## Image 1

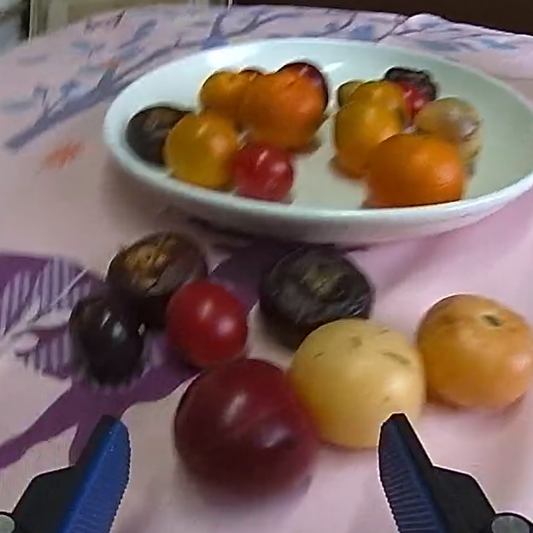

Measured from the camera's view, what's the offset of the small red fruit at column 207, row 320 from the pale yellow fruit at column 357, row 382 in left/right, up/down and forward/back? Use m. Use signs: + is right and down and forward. -0.045, -0.016, 0.028
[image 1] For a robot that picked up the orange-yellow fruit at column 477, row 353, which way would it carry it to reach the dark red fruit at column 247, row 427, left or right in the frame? left
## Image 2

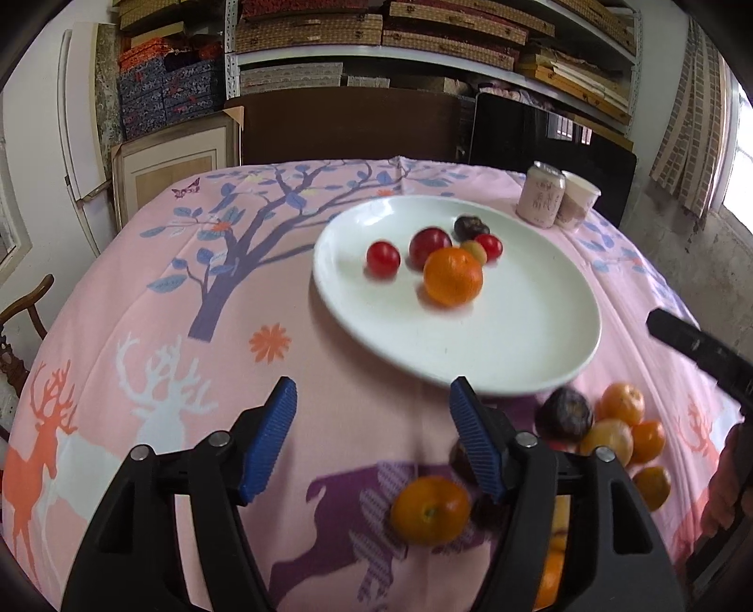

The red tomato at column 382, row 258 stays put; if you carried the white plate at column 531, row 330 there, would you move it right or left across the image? left
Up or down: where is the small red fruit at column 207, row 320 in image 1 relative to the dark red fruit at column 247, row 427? up
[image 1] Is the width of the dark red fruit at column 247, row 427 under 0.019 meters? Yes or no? No.
